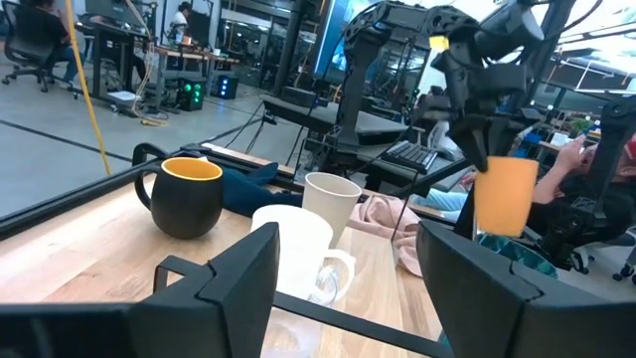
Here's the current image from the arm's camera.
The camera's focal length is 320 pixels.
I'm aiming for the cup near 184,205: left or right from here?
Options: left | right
left
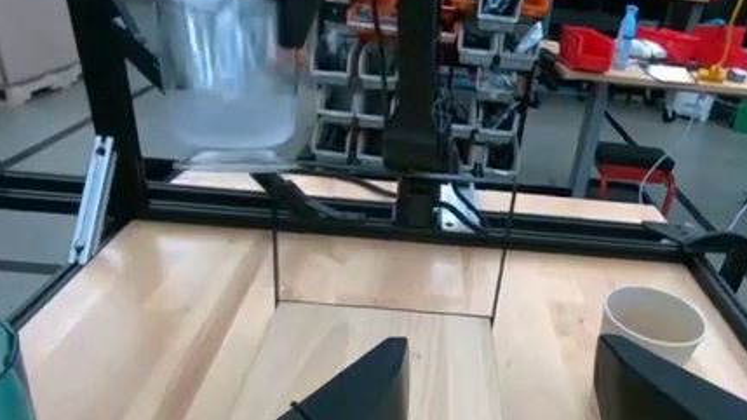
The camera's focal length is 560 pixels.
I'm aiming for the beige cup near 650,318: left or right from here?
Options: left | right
right
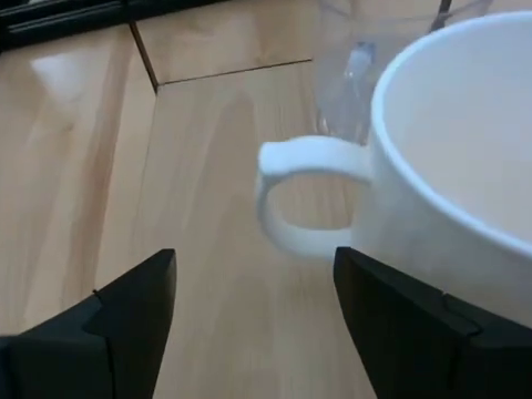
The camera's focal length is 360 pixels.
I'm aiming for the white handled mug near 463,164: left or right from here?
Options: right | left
right
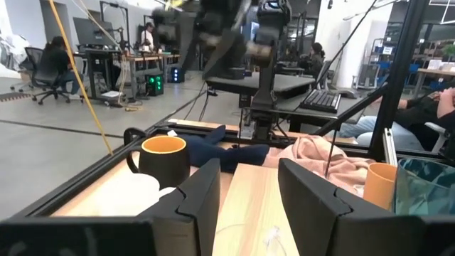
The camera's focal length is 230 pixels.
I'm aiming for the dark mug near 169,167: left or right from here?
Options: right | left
left
